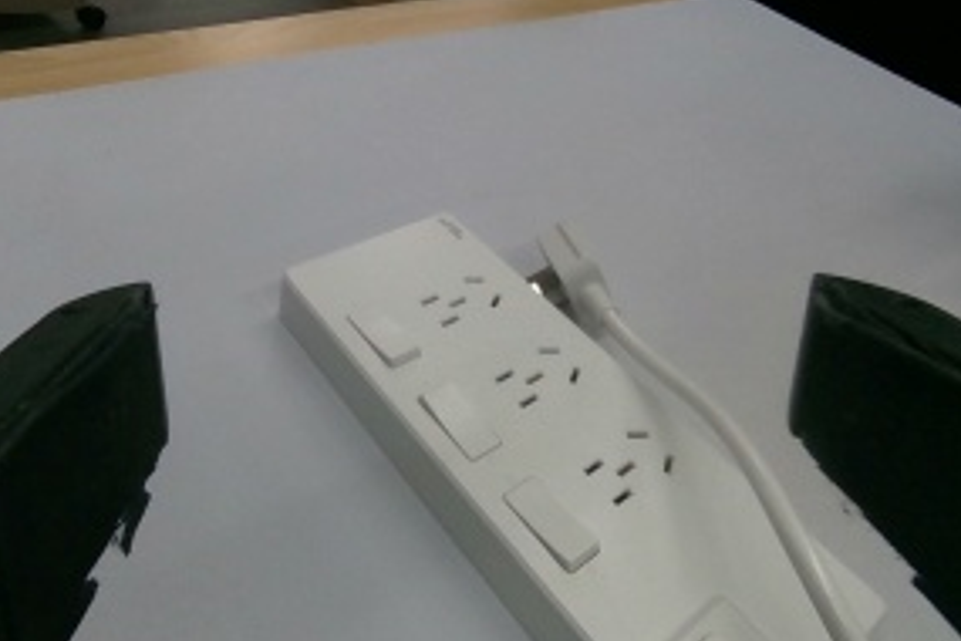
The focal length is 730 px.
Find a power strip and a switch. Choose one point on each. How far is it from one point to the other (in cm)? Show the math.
Power strip: pixel (588, 497), depth ≈ 22.7 cm
Switch: pixel (571, 544), depth ≈ 21.1 cm
Difference in the image plane ≈ 1.3 cm
Depth difference = 22.7 - 21.1 = 1.6 cm
Total distance = sqrt(difference in the image plane^2 + depth difference^2) = sqrt(1.3^2 + 1.6^2) = 2.1 cm
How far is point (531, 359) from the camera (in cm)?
26.7
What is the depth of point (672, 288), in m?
0.35
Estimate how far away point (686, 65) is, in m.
0.55
